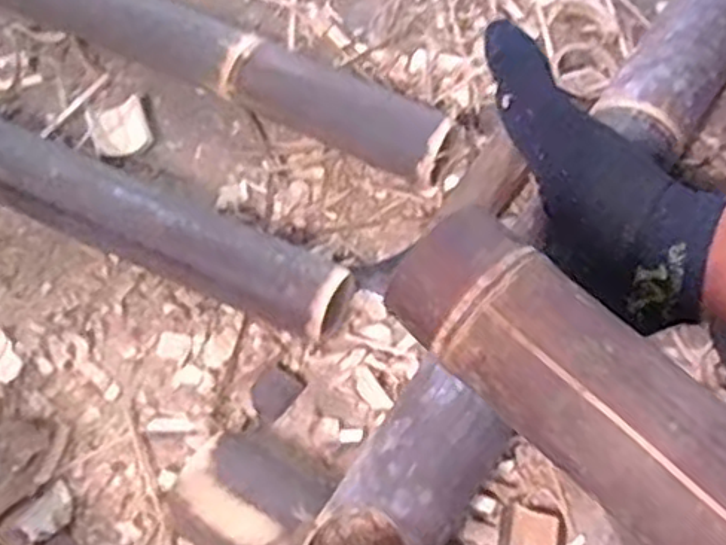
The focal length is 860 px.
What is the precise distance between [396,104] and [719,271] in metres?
0.315

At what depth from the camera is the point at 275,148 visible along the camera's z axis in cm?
77.7

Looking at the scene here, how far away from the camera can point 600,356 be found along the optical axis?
35.7 centimetres

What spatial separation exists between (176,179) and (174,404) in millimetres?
211

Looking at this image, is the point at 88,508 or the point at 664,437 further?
the point at 88,508

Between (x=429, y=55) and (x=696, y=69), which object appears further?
(x=429, y=55)

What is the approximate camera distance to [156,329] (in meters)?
0.704

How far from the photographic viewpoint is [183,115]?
803 millimetres

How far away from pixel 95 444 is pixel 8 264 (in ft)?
0.604

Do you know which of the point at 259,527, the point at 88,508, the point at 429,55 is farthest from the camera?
the point at 429,55

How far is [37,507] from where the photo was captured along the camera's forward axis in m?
0.640

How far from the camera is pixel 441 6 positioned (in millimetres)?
839

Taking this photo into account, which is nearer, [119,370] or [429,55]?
[119,370]

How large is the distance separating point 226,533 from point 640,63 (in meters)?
0.486

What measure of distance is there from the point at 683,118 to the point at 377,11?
12.80 inches

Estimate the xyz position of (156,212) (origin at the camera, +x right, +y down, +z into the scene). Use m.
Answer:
(-0.159, -0.047, 0.676)

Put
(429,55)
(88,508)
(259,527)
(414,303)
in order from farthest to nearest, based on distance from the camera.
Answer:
(429,55) → (88,508) → (259,527) → (414,303)

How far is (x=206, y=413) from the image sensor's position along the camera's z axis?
66.4cm

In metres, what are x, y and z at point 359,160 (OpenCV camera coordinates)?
(-0.003, -0.099, 0.766)

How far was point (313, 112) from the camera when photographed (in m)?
0.746

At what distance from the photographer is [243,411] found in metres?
0.668

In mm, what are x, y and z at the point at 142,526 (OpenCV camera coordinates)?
(-161, 185, 633)

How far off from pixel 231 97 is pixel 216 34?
0.212ft
